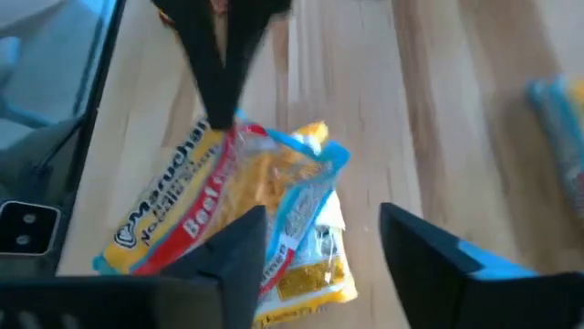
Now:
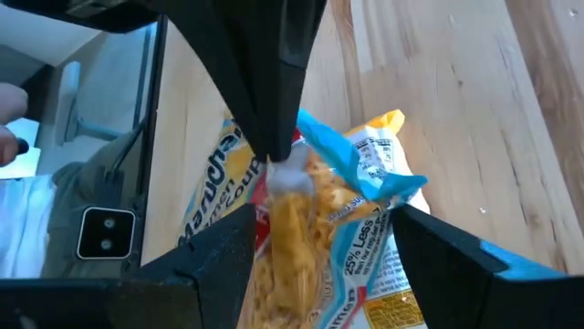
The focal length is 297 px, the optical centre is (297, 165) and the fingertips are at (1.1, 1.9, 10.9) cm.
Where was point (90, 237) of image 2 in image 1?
[5, 231]
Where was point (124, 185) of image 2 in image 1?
[51, 181]
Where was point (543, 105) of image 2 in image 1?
[416, 148]
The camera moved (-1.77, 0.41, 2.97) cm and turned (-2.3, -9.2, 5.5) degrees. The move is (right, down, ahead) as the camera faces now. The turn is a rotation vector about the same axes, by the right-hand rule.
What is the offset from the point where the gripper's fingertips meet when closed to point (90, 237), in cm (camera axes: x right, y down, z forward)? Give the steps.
Same point in image 1: (5, 231)
Lens distortion: small
Corrected for the turn = (5, 231) rotated by (2.3, 9.2, -5.5) degrees = (94, 233)
Disparity in x = 94 - 90 = 4 px, too small to triangulate
Estimated depth: about 24.7 cm
Right of the camera: about -17.4 cm
Down from the camera: about 6.0 cm
From the fingertips = (right, down, depth) - fingertips = (-17.4, 6.0, 24.7) - (1.1, 1.9, 10.9) = (-18.5, 4.1, 13.8) cm
Between the fingers? no
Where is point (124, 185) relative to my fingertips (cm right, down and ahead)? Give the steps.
Same point in image 1: (51, 181)
Lens distortion: small
Corrected for the turn = (51, 181) rotated by (2.3, 9.2, -5.5) degrees = (125, 187)
Disparity in y = 187 - 185 = 2 px, too small to triangulate
Estimated depth: about 28.5 cm
Right of the camera: about -16.8 cm
Down from the camera: about 1.9 cm
From the fingertips = (right, down, depth) - fingertips = (-16.8, 1.9, 28.5) - (1.1, 1.9, 10.9) = (-17.9, 0.0, 17.6) cm
Between the fingers? no
